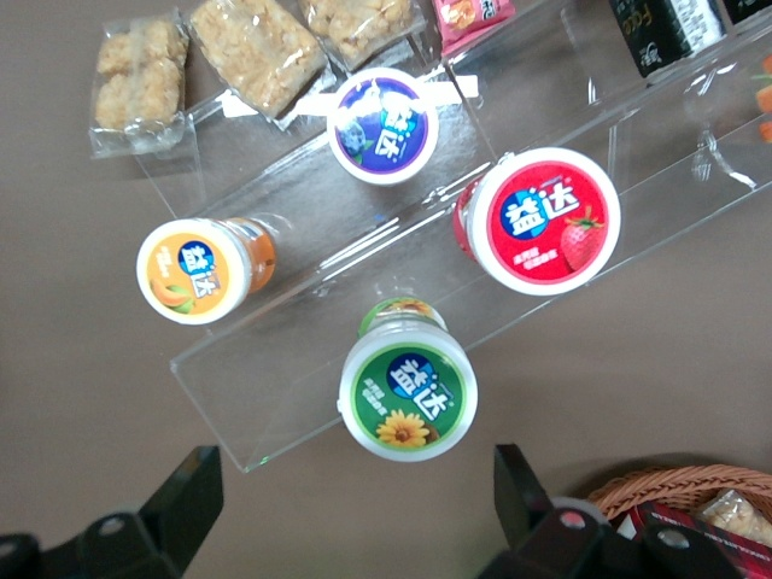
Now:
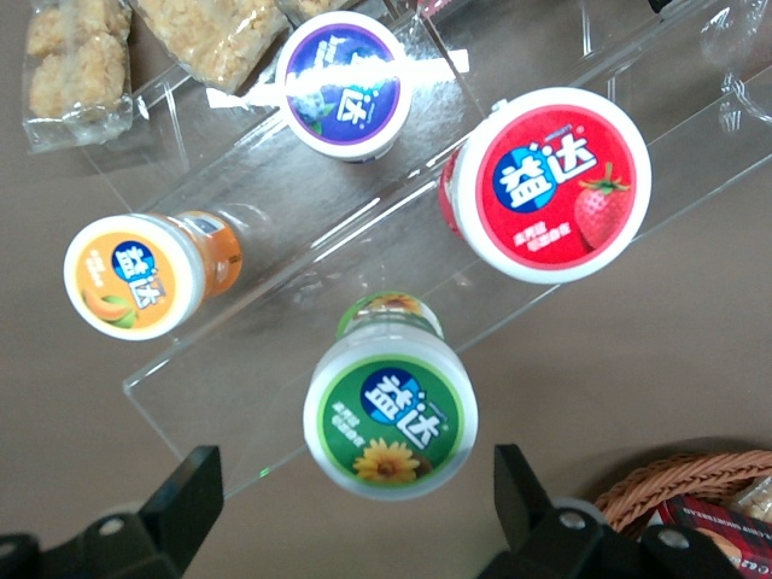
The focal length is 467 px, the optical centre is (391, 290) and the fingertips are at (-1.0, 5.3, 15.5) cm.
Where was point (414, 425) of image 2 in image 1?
[427, 400]
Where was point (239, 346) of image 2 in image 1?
[273, 336]
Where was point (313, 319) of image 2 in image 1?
[339, 317]
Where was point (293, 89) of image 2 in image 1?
[341, 126]
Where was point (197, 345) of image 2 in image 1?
[238, 332]
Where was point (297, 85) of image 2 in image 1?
[344, 123]
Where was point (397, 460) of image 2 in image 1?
[411, 428]
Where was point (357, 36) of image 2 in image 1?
[396, 89]
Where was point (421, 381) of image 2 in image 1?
[435, 366]
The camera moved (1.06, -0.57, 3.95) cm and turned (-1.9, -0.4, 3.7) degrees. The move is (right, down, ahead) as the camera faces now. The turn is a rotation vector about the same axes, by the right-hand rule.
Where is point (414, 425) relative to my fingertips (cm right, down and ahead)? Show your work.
In image 1: (427, 400)
Lens distortion: small
Corrected for the turn = (427, 400) rotated by (1.9, 0.4, -3.7) degrees = (436, 381)
Shift in y = 381 - 425 = -44 px
Pixels from centre = 381 - 290 = 91 px
Depth = (focal length * move down - pixels from centre * move ahead) / shift = (467 * (-0.57) - 91 * 3.95) / (-44) = (-266.19 - 359.45) / (-44) = -625.64 / (-44) = 14.2 cm
Right of the camera = (x - centre x) * depth / focal length = (414 - 391) * 14.2 / 467 = 0.7 cm
Down from the camera = (y - centre y) * depth / focal length = (425 - 290) * 14.2 / 467 = 4.1 cm
From the fingertips = (right, down, depth) - fingertips = (0.7, 4.1, 14.2) - (-1.0, 5.3, 15.5) = (1.7, -1.2, -1.3) cm
Would closing now pinch that exact spot? maybe
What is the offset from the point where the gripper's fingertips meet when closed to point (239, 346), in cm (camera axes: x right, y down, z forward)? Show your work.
In image 1: (273, 336)
Lens distortion: small
Corrected for the turn = (273, 336) rotated by (1.9, 0.4, -3.7) degrees = (280, 328)
Shift in x = 280 - 239 = 41 px
Pixels from centre = 280 - 391 = -111 px
Depth = (focal length * move right - pixels from centre * move ahead) / shift = (467 * 1.06 - (-111) * 3.95) / 41 = (495.02 - (-438.45)) / 41 = 933.47 / 41 = 22.8 cm
Right of the camera = (x - centre x) * depth / focal length = (239 - 391) * 22.8 / 467 = -7.4 cm
Down from the camera = (y - centre y) * depth / focal length = (346 - 290) * 22.8 / 467 = 2.7 cm
From the fingertips = (right, down, depth) - fingertips = (-7.4, 2.7, 22.8) - (-1.0, 5.3, 15.5) = (-6.4, -2.6, 7.3) cm
Would closing now pinch that exact spot? no
